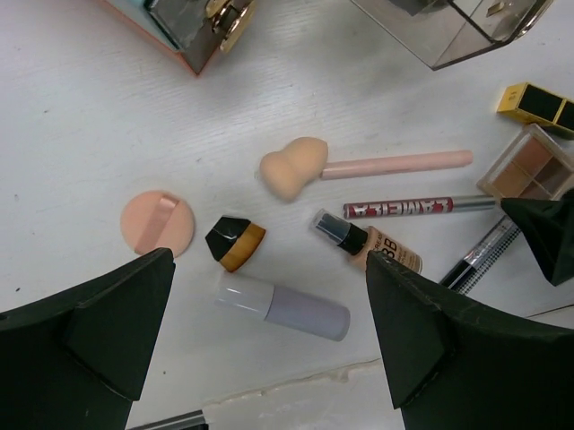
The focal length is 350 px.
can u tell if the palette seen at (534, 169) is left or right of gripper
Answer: right
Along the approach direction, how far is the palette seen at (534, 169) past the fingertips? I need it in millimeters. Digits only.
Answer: 148
